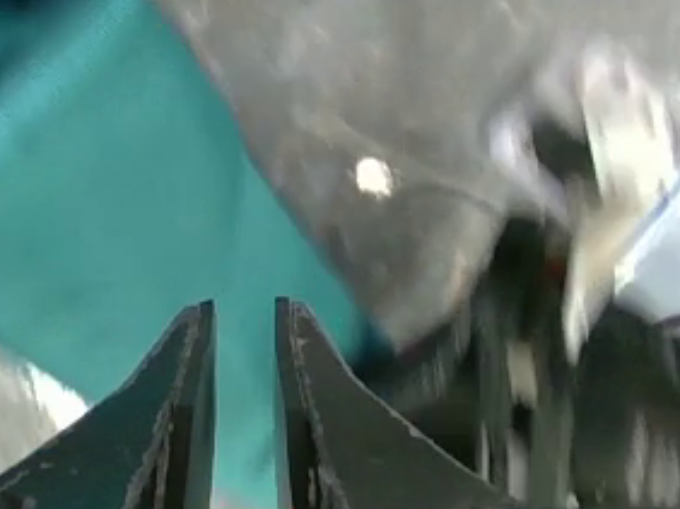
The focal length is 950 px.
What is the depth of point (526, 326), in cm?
26.2
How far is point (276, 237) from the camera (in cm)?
29.3
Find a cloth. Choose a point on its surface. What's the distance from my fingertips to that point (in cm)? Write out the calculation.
Where the fingertips would meet: at (241, 319), depth ≈ 14.9 cm
Cloth: at (49, 174), depth ≈ 20.7 cm
Forward = object depth - fingertip depth = 20.7 - 14.9 = 5.8 cm
Right of the fingertips ≈ -4.3 cm
Down from the fingertips ≈ -2.4 cm
Total distance = √(forward² + right² + down²) = √(5.8² + (-4.3)² + (-2.4)²) = 7.6 cm
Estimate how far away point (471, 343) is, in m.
0.277
